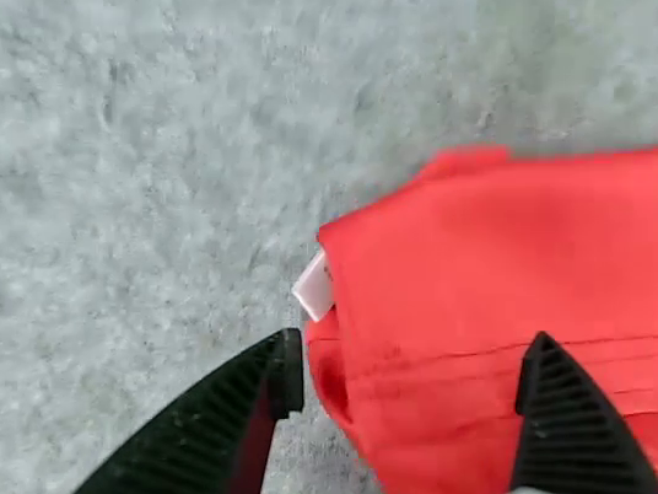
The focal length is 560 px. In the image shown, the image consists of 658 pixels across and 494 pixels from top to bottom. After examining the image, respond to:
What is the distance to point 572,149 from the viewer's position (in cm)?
19.7

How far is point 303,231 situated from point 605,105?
11.5cm

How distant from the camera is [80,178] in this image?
0.573 ft

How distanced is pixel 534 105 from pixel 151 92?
0.420ft

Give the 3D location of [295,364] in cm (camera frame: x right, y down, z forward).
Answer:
(-0.8, 2.6, 12.4)

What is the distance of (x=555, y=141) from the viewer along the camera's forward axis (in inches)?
7.73

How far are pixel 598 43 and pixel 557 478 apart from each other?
0.17m

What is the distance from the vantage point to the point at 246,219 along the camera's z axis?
0.18 m

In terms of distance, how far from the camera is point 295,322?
187mm

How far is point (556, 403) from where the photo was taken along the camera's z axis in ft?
0.33

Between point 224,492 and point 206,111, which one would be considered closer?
point 224,492

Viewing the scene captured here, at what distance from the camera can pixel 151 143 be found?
0.18 m

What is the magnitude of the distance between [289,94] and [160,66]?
1.61 inches

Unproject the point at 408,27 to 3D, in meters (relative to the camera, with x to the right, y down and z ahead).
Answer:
(0.026, -0.073, 0.187)

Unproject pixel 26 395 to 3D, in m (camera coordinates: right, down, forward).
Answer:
(-0.096, 0.047, 0.177)

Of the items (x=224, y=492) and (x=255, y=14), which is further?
(x=255, y=14)

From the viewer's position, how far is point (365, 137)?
18.6 centimetres

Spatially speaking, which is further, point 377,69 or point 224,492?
point 377,69

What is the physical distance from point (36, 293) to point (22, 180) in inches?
1.39

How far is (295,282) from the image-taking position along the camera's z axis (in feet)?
0.61

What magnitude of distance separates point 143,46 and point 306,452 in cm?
14.3
